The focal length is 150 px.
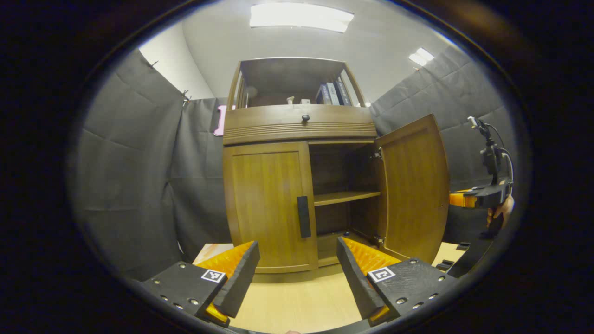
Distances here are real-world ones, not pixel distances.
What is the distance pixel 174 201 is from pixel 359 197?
1265 mm

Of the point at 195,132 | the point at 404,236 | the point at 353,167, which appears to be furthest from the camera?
the point at 195,132

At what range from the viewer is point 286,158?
0.490 metres

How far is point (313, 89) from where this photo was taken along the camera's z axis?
36.07 inches

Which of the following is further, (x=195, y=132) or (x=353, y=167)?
(x=195, y=132)

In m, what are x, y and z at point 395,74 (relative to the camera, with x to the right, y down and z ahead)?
(1.229, -1.336, 1.152)

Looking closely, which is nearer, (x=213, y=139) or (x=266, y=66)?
(x=266, y=66)

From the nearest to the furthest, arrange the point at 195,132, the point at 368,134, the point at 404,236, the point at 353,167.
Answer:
1. the point at 404,236
2. the point at 368,134
3. the point at 353,167
4. the point at 195,132

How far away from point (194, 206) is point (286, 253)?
89.4cm

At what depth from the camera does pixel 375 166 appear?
0.566m

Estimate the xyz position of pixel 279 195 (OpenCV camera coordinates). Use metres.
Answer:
(-0.056, 0.096, 0.471)

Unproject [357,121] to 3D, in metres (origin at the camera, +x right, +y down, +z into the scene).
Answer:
(0.245, -0.216, 0.532)

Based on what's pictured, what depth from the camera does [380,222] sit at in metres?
0.521

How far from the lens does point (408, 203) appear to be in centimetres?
38.4

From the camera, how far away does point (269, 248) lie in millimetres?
443

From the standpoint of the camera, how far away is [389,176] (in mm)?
481

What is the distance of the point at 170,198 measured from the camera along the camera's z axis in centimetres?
84.2

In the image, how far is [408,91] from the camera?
79.0 cm

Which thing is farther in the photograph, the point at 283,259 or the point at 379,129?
the point at 379,129

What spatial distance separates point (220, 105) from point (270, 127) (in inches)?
40.76

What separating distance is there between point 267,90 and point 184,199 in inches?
44.24

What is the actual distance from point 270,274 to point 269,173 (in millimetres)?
477

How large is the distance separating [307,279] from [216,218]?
0.860 metres
